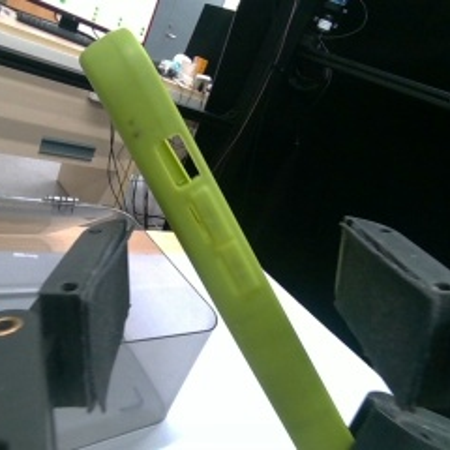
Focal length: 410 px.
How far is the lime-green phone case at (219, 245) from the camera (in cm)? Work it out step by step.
True size ~ 1.4 cm
Edges: (192, 261), (243, 232)
Size in pixels = sqrt((243 - 192)**2 + (261 - 232)**2) = 59 px
Depth = focal length * true size / size in pixels = 410 * 1.4 / 59 = 9.7 cm
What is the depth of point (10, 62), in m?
0.984
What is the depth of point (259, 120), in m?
1.519
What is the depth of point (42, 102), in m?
1.405
